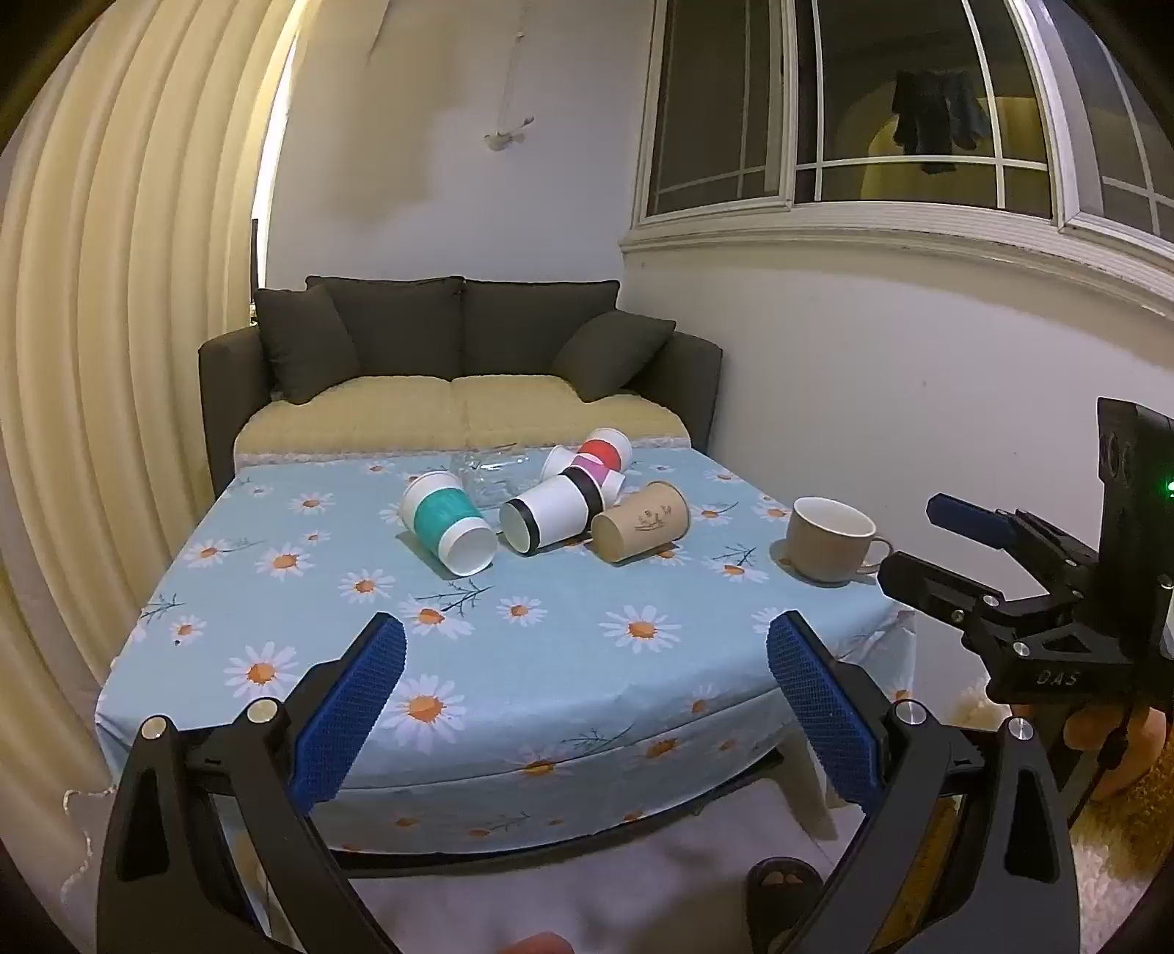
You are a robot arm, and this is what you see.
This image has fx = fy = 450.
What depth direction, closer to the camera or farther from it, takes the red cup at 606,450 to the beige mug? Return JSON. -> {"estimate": "closer"}
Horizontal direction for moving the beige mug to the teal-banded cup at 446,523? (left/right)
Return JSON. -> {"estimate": "left"}
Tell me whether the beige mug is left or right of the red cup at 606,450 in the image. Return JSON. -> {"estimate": "right"}
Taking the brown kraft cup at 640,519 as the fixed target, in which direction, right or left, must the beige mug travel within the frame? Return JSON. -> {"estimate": "left"}
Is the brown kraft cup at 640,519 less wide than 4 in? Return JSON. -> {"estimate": true}
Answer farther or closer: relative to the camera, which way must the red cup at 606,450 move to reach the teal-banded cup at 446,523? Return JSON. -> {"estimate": "closer"}
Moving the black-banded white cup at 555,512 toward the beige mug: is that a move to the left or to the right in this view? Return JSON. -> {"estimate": "right"}
